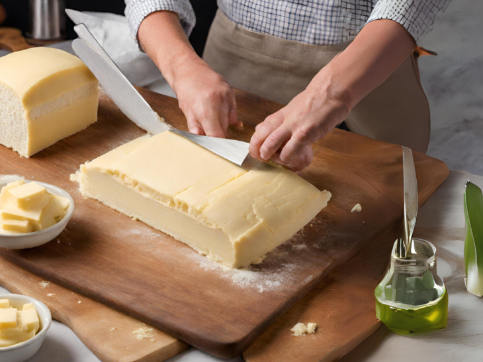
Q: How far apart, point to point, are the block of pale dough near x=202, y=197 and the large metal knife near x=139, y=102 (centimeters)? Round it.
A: Approximately 25 centimeters.
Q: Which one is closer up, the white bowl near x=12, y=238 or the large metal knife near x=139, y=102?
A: The white bowl.
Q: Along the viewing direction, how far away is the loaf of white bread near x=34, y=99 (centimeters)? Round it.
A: Approximately 100 centimeters.
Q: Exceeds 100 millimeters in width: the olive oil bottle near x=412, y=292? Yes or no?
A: No.
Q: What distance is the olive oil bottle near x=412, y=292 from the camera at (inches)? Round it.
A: Approximately 29 inches.
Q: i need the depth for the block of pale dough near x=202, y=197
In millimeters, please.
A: Approximately 862 millimeters.
